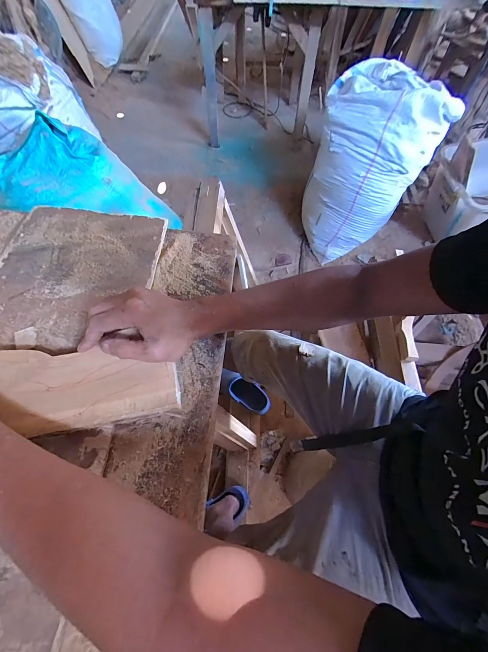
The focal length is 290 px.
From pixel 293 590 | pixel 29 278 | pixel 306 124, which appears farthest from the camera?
pixel 306 124

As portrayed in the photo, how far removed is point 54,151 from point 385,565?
4.685ft

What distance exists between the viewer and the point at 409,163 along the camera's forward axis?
1.126m

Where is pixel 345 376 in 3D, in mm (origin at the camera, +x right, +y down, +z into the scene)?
(212, 106, 599)

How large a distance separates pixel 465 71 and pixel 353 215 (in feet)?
4.641

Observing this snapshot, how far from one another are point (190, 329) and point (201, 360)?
6.2 centimetres

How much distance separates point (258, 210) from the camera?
169.2 cm

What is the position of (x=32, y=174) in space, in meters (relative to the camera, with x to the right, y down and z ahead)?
(-0.743, -0.530, 1.005)

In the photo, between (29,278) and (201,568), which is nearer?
(201,568)

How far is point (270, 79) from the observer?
1.984 metres

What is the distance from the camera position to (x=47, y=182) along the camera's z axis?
1.013m

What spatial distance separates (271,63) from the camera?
1907 millimetres

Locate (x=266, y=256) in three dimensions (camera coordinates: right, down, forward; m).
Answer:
(0.128, -0.388, 1.609)

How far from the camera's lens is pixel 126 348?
1.067 ft

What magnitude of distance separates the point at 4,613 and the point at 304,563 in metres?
0.381

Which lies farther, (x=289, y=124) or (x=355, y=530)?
(x=289, y=124)

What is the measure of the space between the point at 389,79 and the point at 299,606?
57.50 inches

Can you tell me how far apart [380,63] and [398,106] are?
0.226m

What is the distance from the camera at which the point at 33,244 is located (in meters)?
0.464

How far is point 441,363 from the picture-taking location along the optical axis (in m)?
1.224

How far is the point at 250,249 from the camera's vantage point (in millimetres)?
1604

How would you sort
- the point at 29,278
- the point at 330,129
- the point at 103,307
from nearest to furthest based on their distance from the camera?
1. the point at 103,307
2. the point at 29,278
3. the point at 330,129

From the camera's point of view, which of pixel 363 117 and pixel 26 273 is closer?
pixel 26 273
